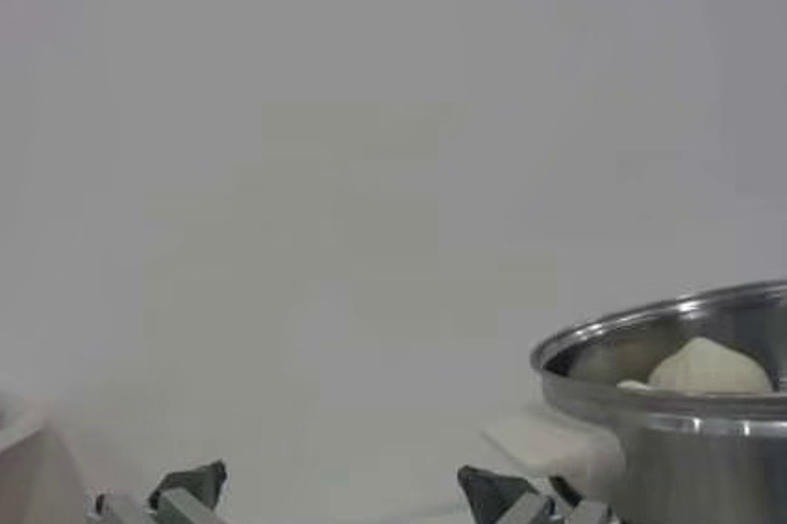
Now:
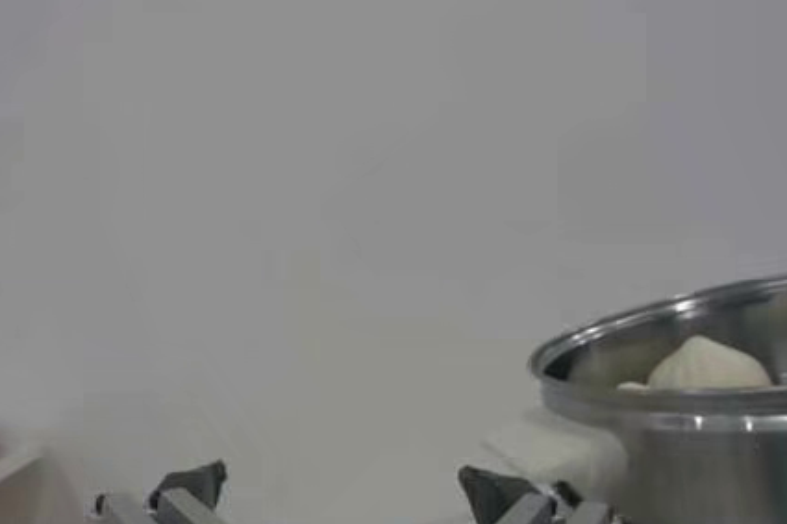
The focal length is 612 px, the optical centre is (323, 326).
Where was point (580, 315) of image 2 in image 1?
[584, 311]
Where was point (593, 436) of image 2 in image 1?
[591, 432]
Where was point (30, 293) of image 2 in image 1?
[36, 266]
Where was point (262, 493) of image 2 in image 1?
[259, 478]
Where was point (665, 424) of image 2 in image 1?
[663, 425]
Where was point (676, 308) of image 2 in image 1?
[680, 308]
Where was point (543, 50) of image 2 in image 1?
[561, 42]
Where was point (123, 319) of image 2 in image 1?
[128, 295]
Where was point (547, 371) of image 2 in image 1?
[548, 366]
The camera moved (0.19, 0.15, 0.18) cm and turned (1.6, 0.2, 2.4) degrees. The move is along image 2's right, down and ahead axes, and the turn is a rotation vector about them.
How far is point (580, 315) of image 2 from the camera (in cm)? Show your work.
Same point in image 1: (584, 311)
Lens distortion: small
Corrected for the turn = (584, 311) rotated by (-1.6, -0.2, -2.4) degrees = (581, 317)
Disparity in y = 317 - 315 = 2 px, too small to triangulate
Depth: about 63.8 cm
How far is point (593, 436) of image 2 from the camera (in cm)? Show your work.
Same point in image 1: (591, 432)
Lens distortion: small
Corrected for the turn = (591, 432) rotated by (-1.6, -0.2, -2.4) degrees = (594, 438)
Disparity in y = 438 - 436 = 2 px, too small to triangulate
Depth: about 27.5 cm
